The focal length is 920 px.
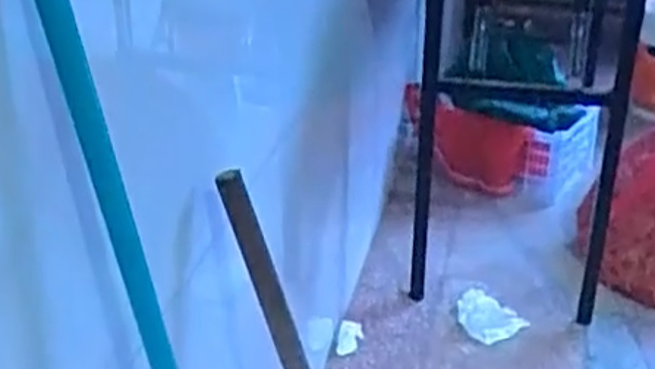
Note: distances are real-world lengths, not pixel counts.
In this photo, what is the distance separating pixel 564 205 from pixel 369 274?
22.18 inches

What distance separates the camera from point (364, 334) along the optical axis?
74.72 inches

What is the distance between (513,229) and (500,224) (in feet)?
0.122

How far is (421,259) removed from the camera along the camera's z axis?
1.966 meters

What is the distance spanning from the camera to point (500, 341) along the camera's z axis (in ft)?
6.197

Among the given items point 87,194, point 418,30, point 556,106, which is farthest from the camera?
point 556,106

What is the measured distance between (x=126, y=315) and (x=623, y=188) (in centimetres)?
151.5

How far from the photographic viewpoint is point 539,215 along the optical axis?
2365 millimetres

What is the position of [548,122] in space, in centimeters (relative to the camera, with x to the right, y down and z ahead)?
(56.3, -15.8, 235.1)

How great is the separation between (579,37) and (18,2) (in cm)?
140.4

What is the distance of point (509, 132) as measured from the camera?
2314 millimetres

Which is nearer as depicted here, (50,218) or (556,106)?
(50,218)

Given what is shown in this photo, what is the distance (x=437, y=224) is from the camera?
2360 millimetres

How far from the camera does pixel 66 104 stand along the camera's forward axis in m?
0.656

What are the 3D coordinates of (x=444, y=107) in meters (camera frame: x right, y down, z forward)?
(0.292, -0.191, 2.291)

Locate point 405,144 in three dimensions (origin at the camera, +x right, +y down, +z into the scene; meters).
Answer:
(0.231, -0.120, 2.736)

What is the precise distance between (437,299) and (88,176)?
1.345m

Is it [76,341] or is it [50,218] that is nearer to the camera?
[50,218]

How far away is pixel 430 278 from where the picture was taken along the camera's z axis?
1.982 metres

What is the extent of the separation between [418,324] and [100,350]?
46.69 inches

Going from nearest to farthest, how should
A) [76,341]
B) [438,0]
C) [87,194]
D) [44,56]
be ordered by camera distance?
1. [44,56]
2. [87,194]
3. [76,341]
4. [438,0]

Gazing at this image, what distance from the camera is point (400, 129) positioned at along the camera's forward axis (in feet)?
8.889

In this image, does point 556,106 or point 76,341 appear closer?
point 76,341
